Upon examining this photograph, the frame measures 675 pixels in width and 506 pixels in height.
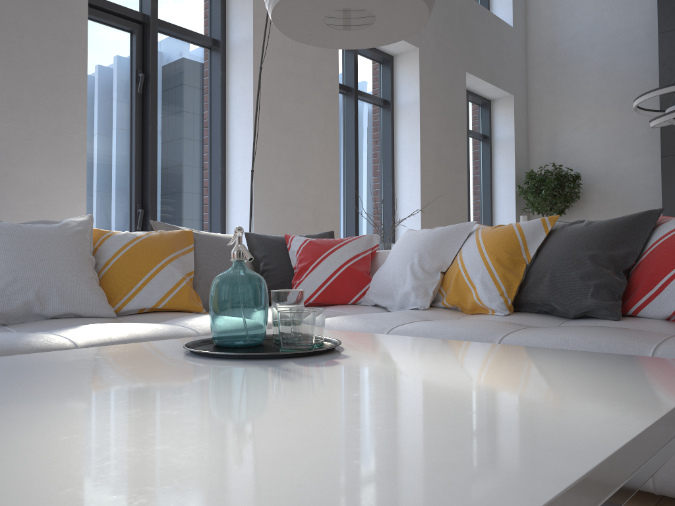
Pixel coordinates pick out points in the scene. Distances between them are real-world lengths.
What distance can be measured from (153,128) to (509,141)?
5.30 metres

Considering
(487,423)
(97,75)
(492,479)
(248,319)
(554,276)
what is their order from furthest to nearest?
(97,75) → (554,276) → (248,319) → (487,423) → (492,479)

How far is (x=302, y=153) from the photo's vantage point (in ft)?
16.1

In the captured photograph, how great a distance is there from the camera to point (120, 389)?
0.82 metres

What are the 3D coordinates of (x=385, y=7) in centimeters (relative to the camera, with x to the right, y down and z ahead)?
(15, -80, 189)

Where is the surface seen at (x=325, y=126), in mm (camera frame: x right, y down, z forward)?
(-107, -1113, 5129)

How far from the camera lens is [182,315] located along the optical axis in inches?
93.0

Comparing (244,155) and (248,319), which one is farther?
(244,155)

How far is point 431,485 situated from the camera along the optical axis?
44 cm

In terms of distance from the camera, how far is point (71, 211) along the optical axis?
346 centimetres

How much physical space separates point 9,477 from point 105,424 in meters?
0.16

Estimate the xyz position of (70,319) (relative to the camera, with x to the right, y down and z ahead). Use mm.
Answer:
(-984, 247, 2156)

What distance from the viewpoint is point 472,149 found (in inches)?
317

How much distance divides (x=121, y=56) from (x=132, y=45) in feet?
0.44

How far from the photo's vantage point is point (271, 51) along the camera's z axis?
468cm

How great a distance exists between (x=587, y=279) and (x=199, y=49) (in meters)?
3.73

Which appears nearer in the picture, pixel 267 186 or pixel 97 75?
pixel 97 75

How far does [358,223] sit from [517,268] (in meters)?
3.65

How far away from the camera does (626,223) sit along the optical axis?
218 cm

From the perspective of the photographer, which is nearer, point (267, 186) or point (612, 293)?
point (612, 293)

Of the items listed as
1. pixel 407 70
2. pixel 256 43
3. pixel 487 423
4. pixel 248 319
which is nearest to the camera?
pixel 487 423

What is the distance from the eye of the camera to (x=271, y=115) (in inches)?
183

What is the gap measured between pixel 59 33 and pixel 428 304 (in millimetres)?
2684
